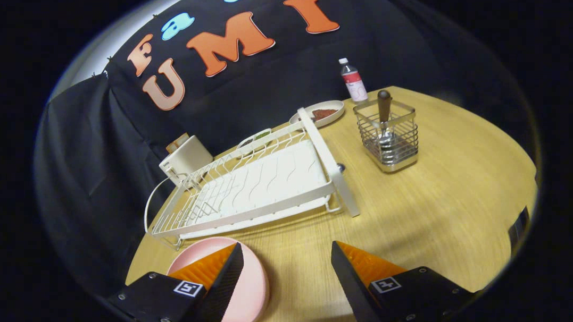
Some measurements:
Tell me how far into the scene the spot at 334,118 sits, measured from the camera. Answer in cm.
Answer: roughly 54.2 centimetres
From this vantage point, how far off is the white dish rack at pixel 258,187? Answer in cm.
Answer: roughly 38.2 centimetres
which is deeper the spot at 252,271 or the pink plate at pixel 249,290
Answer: the spot at 252,271
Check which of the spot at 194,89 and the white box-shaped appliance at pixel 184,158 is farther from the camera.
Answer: the spot at 194,89
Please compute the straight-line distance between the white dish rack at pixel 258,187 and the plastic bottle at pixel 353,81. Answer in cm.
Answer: roughly 48.0 centimetres
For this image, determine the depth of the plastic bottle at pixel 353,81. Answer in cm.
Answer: roughly 48.8 centimetres
